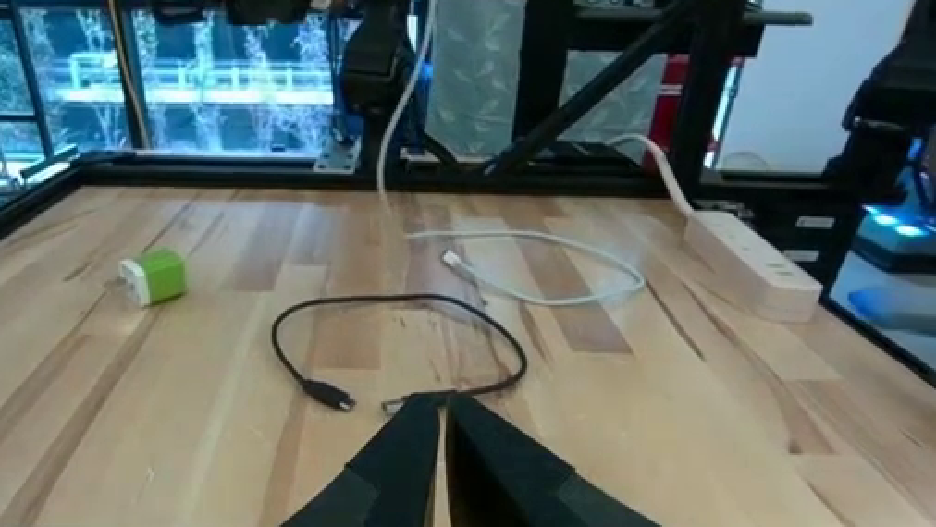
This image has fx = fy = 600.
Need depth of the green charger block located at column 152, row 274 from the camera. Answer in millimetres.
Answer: Roughly 460 millimetres from the viewpoint.
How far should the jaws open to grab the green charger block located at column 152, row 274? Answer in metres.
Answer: roughly 0.044 metres
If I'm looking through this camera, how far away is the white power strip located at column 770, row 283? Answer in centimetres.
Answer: That's 47.2 centimetres.
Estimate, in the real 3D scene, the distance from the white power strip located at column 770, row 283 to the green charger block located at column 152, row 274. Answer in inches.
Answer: It comes to 19.1 inches.
